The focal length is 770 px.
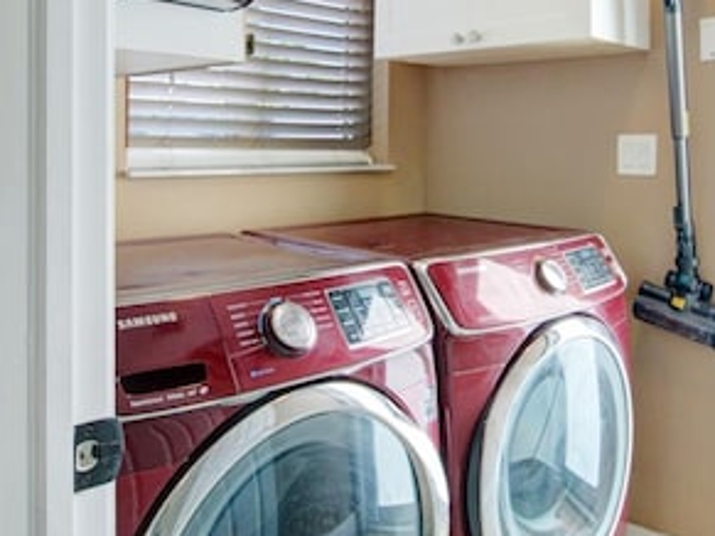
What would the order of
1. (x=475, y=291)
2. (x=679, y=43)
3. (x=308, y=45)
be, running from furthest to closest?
(x=308, y=45), (x=679, y=43), (x=475, y=291)

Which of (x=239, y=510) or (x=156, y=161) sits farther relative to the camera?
(x=156, y=161)

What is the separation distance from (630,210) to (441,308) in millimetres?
961

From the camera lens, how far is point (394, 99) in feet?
8.57

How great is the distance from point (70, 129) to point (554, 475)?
4.93ft

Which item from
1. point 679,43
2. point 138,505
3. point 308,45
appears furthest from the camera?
point 308,45

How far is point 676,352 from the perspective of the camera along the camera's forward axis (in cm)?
215

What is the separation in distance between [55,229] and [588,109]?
1.95 m

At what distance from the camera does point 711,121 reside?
2010 mm

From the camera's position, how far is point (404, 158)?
267 centimetres

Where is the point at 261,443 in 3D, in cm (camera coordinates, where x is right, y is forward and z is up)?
(-14, 123, -26)

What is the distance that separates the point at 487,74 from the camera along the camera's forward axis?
8.28 ft

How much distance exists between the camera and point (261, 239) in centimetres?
203

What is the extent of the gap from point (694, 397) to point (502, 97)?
110 centimetres

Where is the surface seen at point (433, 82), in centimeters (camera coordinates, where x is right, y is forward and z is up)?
(27, 268, 66)

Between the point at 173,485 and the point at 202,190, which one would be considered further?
the point at 202,190

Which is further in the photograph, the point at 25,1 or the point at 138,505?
the point at 138,505

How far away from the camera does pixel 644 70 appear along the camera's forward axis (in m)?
2.13

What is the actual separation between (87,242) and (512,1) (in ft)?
5.40

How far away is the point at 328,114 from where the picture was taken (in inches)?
97.2

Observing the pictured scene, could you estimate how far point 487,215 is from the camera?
257 cm

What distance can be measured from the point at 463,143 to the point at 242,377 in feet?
5.35

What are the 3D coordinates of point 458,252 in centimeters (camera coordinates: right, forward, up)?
(23, 170, 4)
